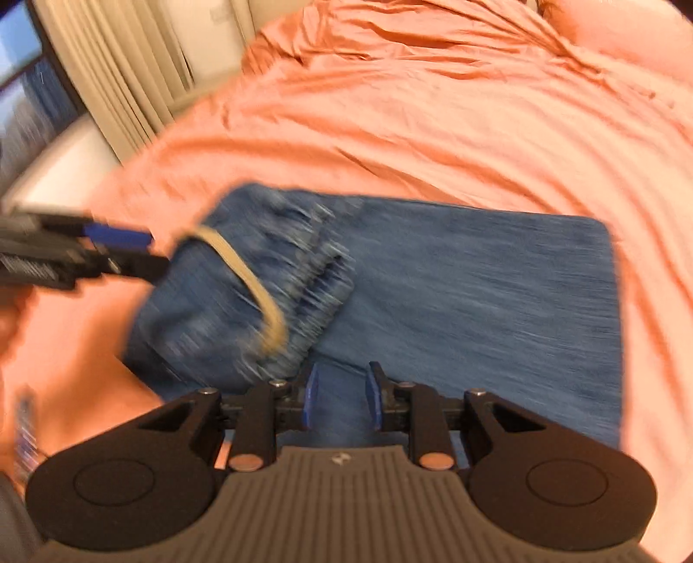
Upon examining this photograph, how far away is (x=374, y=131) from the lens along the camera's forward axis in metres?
0.42

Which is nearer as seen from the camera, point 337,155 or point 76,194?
point 337,155

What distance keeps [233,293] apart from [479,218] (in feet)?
0.78

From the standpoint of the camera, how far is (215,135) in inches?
20.06

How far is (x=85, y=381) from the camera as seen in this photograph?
0.28m

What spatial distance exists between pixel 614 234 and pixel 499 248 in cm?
14.4

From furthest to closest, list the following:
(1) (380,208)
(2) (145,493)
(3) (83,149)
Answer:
(3) (83,149) > (1) (380,208) > (2) (145,493)

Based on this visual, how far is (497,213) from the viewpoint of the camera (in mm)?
286

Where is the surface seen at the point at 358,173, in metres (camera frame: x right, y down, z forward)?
(0.018, -0.144, 0.373)

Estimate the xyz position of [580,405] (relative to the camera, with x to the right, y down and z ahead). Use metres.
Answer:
(0.173, 0.083, 0.178)

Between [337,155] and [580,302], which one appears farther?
[337,155]

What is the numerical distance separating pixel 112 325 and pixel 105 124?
1250 millimetres

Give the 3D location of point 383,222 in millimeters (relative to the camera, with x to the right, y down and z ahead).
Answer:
(40, -71, 323)

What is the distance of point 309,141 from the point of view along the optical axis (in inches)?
16.41

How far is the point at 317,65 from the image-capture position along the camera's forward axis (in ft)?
2.17

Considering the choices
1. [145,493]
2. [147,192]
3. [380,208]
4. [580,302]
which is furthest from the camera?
[147,192]

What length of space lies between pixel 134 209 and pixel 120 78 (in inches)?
42.85

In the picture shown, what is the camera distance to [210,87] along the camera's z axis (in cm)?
119.7

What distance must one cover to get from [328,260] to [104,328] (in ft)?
0.99

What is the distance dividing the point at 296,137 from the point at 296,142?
0.03m

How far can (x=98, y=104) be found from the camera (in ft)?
2.86

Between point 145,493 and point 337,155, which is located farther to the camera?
point 337,155

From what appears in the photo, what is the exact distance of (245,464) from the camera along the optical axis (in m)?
0.06
